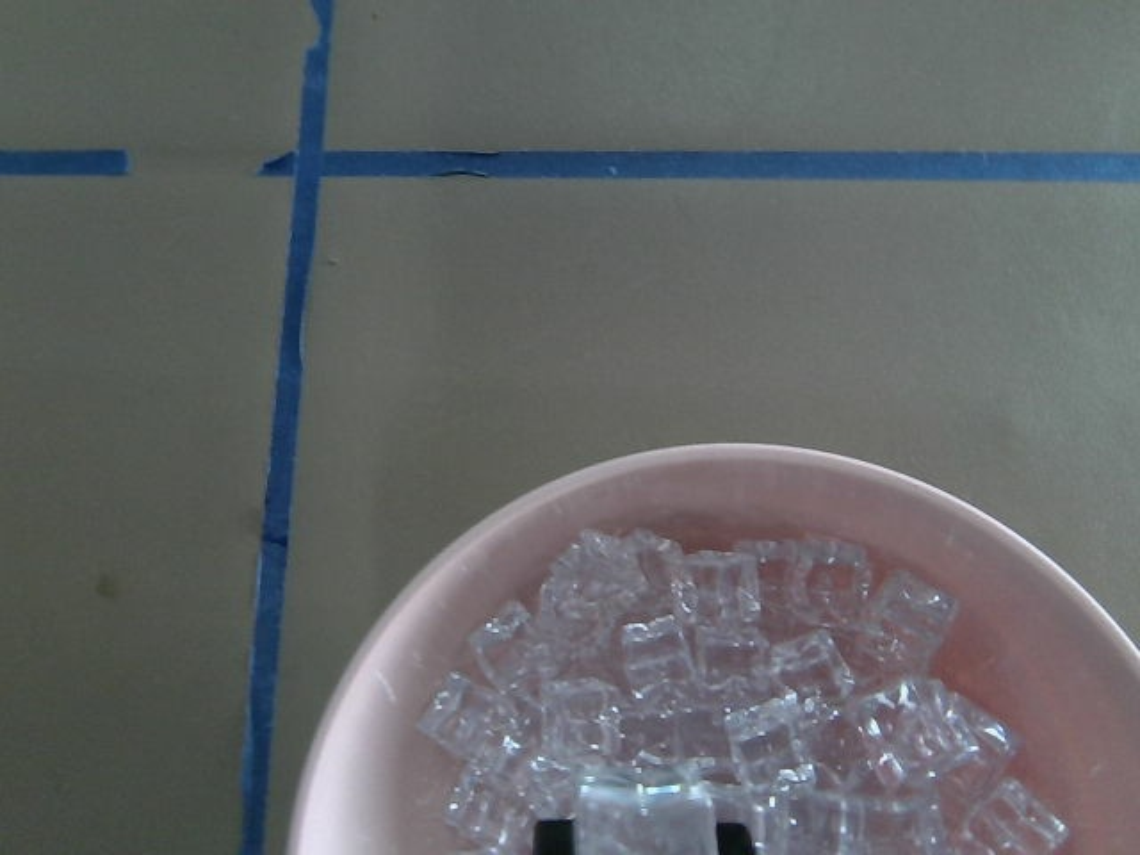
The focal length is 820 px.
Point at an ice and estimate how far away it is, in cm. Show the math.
Position in the image: (718, 583)
Edges: (674, 587), (757, 587)
Span in pixels = 757 - 674 = 83 px
Physical span ~ 2.4 cm
Depth = focal length * physical span / span in pixels = 820 * 2.4 / 83 = 23.7 cm
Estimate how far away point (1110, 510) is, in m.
0.273
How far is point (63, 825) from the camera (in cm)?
29.3
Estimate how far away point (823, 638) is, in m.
0.232
